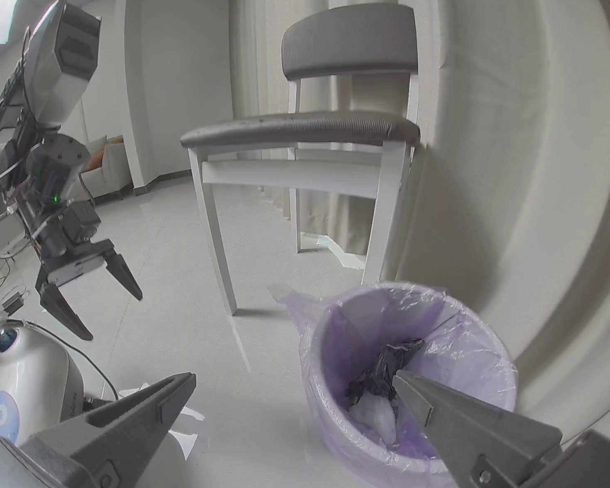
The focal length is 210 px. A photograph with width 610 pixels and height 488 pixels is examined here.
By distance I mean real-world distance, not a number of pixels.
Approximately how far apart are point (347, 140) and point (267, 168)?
121 mm

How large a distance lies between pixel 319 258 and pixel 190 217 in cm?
87.4

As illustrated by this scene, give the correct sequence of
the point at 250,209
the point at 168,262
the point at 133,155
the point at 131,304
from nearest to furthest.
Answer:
the point at 131,304 < the point at 168,262 < the point at 250,209 < the point at 133,155

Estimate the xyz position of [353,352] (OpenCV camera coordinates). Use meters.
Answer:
(0.071, 0.151, 0.275)

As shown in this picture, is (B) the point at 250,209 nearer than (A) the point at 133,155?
Yes

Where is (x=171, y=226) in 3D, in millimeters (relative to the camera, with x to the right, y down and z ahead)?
(-758, -118, 1097)

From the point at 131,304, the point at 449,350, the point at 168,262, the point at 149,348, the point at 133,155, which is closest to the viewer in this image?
the point at 449,350

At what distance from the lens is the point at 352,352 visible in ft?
0.90

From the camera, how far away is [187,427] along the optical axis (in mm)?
271

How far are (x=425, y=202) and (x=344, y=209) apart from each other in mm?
441

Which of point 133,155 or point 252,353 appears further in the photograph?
point 133,155

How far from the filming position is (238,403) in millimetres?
328

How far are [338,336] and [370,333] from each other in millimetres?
63

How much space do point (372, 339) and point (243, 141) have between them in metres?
0.33

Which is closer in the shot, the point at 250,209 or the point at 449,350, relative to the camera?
the point at 449,350

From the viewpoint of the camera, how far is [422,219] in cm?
31.3

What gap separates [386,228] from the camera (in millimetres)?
259

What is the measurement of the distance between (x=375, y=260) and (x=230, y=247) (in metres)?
0.71

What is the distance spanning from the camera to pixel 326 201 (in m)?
0.84

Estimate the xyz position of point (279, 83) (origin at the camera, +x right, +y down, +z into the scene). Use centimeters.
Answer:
(-10.3, -71.4, 83.9)

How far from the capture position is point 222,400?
0.33 meters

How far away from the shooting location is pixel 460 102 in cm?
22.2

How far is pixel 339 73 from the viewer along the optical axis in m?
0.51
